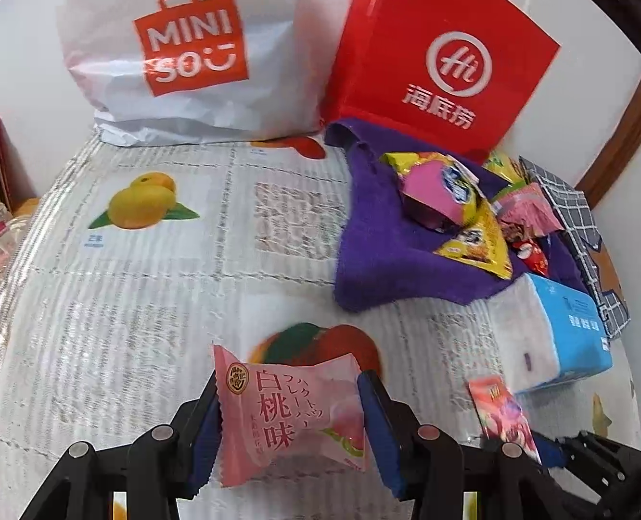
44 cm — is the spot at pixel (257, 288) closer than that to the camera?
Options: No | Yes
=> Yes
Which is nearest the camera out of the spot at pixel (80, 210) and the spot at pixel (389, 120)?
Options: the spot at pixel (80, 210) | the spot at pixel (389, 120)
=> the spot at pixel (80, 210)
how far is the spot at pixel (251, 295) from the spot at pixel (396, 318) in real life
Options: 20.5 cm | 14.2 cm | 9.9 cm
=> 9.9 cm
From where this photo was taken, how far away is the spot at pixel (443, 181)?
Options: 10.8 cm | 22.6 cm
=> 22.6 cm
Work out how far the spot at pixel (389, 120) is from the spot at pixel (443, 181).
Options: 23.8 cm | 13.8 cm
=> 13.8 cm
